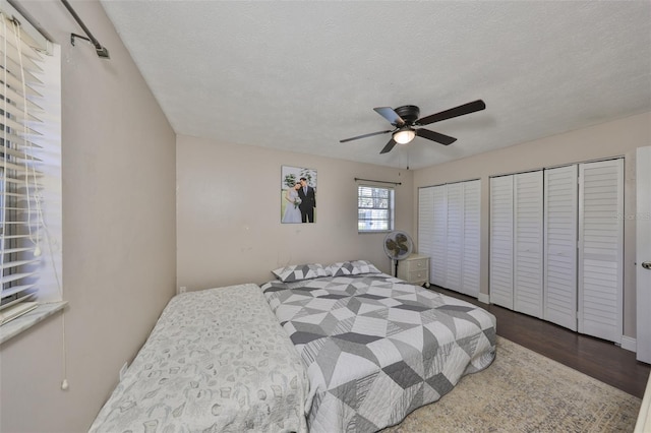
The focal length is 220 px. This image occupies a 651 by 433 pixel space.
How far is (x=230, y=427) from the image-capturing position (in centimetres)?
104

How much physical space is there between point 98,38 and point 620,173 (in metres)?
4.32

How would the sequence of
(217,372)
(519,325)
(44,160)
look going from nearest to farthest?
(44,160)
(217,372)
(519,325)

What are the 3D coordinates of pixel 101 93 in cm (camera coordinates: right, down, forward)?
(-110, -61, 108)

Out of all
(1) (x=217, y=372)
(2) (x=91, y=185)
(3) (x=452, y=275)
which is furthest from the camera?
(3) (x=452, y=275)

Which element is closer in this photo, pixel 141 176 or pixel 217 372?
pixel 217 372

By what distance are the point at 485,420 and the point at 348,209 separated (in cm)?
284

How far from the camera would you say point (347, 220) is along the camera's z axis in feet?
12.4

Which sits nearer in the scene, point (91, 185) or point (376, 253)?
point (91, 185)

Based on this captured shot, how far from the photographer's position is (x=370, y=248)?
4004 mm

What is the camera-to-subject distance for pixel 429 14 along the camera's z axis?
1.12 meters

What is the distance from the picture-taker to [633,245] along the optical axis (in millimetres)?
2193

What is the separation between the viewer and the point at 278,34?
1.24 m

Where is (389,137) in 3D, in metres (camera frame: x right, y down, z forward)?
(0.81, -1.00, 2.79)

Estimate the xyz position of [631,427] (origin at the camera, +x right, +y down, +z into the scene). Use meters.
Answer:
(1.92, 1.32, 1.38)

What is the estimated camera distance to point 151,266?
1757 mm

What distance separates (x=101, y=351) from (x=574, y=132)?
4.52 m

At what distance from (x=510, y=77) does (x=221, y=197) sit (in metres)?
3.10

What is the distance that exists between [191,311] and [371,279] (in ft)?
6.82

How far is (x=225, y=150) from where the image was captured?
2.92 m

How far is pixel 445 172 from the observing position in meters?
3.97

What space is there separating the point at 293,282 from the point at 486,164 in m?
3.38

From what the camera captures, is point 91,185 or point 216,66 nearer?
point 91,185
